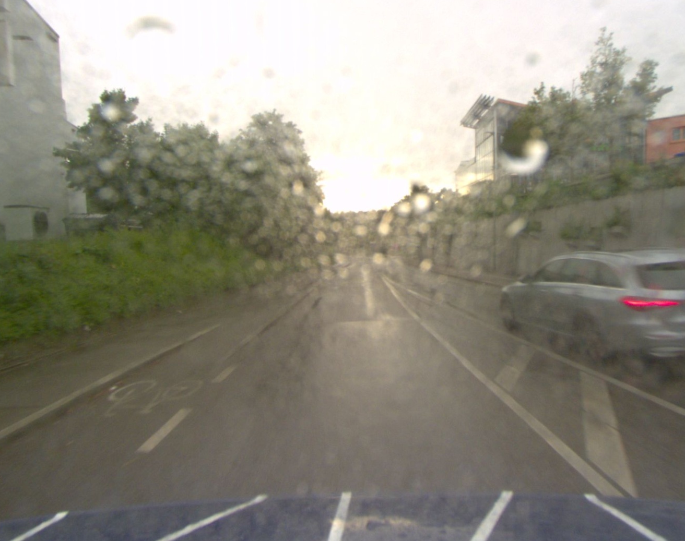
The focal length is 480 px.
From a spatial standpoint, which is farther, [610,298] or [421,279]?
[421,279]

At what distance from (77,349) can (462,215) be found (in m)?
35.7

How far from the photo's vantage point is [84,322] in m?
9.00

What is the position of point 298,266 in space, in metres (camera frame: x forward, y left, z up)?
(38.70, 3.57, 0.34)

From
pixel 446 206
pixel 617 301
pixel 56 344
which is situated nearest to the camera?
pixel 617 301

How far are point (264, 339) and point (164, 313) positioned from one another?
358cm

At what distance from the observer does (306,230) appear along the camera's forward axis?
126 feet

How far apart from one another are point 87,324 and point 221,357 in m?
3.01

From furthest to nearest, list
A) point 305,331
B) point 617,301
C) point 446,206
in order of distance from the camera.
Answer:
point 446,206 > point 305,331 > point 617,301

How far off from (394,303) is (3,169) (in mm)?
17340

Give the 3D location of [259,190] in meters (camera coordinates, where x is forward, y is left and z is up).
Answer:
(31.51, 5.52, 5.32)

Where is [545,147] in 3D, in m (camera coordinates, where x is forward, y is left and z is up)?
(26.22, -11.37, 6.89)

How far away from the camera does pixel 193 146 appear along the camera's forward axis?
23650 millimetres

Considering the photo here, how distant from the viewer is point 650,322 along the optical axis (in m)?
4.89

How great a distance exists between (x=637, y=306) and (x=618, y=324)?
13.2 inches

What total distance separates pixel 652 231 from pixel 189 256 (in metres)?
14.6

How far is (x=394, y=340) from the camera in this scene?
29.5ft

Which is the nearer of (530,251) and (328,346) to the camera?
(328,346)

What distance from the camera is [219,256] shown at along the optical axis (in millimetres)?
20493

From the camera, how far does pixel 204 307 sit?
1463 cm

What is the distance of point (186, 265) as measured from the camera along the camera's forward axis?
616 inches

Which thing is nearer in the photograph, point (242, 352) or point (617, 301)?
point (617, 301)

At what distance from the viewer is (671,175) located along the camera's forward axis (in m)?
13.6
